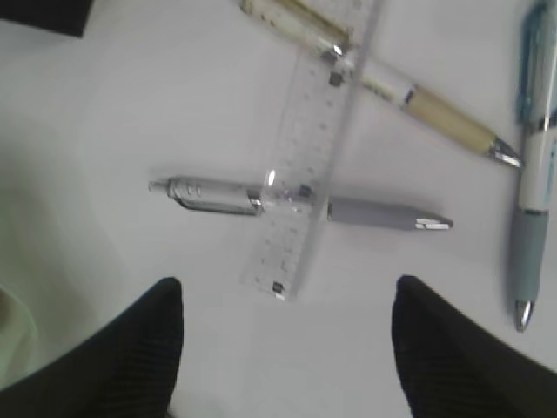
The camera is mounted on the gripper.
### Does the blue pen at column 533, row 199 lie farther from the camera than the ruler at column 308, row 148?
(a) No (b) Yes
a

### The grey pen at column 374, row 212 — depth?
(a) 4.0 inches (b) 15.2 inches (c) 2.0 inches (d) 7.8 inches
d

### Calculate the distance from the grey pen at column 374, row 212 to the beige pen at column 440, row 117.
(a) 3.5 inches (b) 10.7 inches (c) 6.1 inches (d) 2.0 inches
d

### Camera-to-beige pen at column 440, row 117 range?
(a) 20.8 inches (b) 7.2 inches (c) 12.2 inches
b

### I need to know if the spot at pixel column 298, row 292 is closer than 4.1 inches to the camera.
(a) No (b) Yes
a

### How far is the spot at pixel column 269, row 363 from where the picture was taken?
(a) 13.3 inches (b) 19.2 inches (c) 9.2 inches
c

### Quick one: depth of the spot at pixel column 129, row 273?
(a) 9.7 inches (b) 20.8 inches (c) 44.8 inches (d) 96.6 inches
a

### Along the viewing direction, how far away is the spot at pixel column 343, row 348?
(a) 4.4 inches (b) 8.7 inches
b

